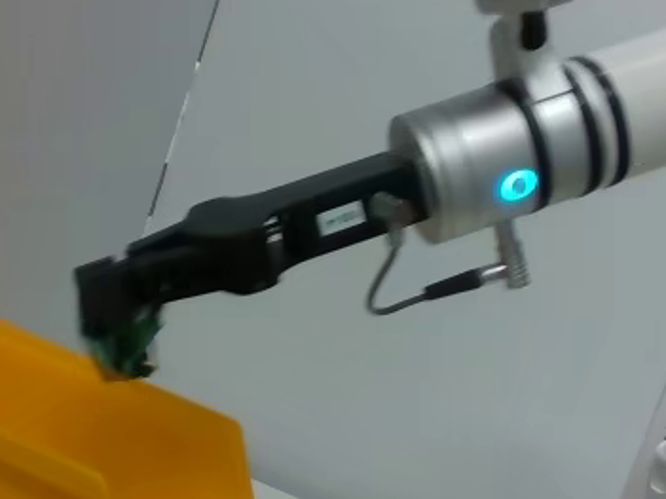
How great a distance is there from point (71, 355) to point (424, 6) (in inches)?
16.42

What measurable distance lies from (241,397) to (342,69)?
0.257 m

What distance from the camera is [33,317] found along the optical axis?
756 millimetres

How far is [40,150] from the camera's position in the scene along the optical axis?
0.694 m

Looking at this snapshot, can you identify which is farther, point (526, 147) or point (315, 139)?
point (315, 139)

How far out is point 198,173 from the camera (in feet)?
2.887

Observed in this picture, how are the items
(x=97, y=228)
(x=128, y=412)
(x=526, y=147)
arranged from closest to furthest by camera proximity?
(x=526, y=147)
(x=128, y=412)
(x=97, y=228)

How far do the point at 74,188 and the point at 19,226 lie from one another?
0.063 metres

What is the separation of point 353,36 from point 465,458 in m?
0.316

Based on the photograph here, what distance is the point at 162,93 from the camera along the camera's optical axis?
0.834m

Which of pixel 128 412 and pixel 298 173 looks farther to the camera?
pixel 298 173

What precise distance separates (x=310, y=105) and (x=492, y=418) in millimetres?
264

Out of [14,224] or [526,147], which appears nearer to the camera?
[526,147]

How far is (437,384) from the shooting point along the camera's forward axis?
0.841 metres

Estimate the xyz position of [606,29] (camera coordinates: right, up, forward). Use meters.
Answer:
(0.184, 0.149, 0.817)

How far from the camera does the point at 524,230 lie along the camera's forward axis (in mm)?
828

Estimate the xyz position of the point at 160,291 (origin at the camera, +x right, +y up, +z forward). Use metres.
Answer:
(-0.069, -0.017, 0.456)

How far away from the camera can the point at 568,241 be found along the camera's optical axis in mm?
821

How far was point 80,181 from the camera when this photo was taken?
2.484 ft

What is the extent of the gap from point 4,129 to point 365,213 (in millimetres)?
274

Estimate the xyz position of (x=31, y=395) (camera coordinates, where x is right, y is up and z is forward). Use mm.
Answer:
(-145, -71, 547)

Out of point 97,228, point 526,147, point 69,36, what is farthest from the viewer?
point 97,228

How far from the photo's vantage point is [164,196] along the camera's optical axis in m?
0.886
